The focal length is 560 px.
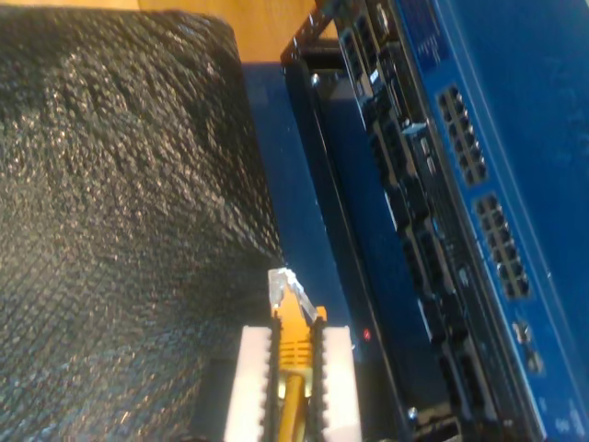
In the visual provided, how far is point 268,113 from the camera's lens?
0.68 m

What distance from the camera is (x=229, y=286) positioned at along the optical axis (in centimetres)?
55.8

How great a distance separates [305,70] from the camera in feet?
2.25

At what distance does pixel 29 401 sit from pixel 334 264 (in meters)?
0.35

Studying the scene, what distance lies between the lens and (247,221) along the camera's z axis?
23.13 inches

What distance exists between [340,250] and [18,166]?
1.132ft

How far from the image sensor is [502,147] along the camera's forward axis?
457 millimetres

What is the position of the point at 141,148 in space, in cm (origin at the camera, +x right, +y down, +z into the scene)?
(-15.6, -6.8, 55.0)

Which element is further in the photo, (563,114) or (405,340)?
(405,340)

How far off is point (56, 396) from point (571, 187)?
462 mm

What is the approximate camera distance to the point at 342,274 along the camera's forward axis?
658mm

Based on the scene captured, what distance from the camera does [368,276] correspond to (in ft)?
2.07

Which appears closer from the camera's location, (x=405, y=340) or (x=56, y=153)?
(x=56, y=153)

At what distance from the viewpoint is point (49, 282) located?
0.48 meters

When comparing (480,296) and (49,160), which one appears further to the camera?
(49,160)

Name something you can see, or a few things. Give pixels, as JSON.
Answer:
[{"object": "cable", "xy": [294, 344]}]

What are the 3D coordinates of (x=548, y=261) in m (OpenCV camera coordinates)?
(0.194, 0.034, 0.442)

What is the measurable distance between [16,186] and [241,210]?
0.21 meters
